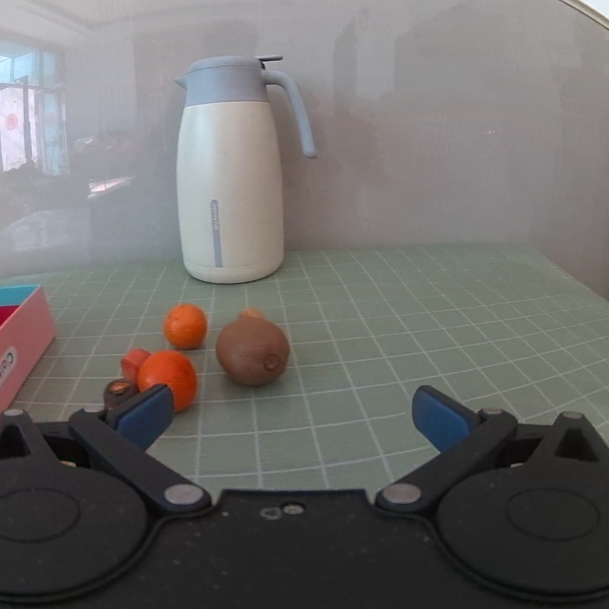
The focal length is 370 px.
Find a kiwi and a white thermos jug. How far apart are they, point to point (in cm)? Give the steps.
Kiwi: pixel (251, 350), depth: about 24.2 cm
White thermos jug: pixel (229, 157), depth: about 36.3 cm
Difference in the image plane: about 18.7 cm
Depth difference = 36.3 - 24.2 = 12.1 cm
Straight-line distance = sqrt(difference in the image plane^2 + depth difference^2) = sqrt(18.7^2 + 12.1^2) = 22.3 cm
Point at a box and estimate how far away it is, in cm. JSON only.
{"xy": [6, 325], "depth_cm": 22.4}
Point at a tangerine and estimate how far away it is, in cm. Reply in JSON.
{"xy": [169, 368], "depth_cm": 22.0}
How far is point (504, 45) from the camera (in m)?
0.43
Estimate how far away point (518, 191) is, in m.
0.54
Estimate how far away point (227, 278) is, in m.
0.41
